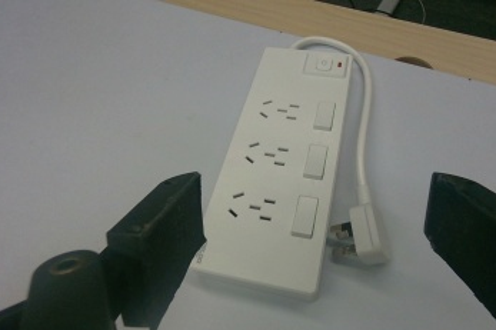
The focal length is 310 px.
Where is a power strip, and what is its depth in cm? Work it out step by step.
Location: (268, 212)
Edges: (225, 160), (334, 178)
Span in the image = √((334 - 225)² + (178 - 160)²) = 110 px
Physical span ≈ 8.3 cm
Distance = focal length × physical span / span in the image = 310 × 8.3 / 110 = 23.4 cm
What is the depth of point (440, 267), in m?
0.210
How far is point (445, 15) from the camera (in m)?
1.188
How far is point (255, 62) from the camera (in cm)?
32.4
